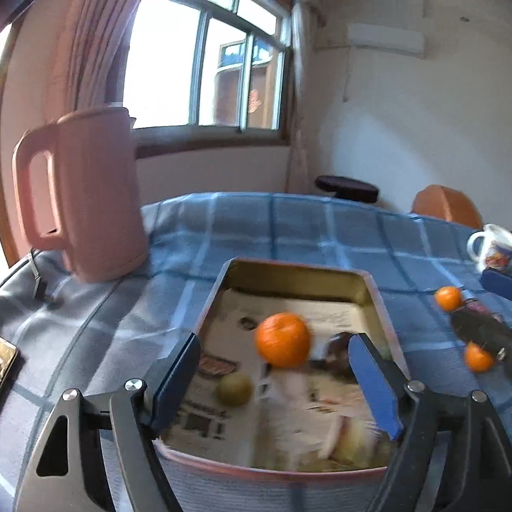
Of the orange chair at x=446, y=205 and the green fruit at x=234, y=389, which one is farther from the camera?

The orange chair

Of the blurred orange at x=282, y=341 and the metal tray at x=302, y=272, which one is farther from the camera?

The metal tray

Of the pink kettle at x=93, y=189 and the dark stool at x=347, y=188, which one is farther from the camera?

The dark stool

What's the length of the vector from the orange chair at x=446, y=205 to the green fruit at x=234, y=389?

Approximately 151.4 cm

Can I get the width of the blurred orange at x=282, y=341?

Approximately 4.5 cm

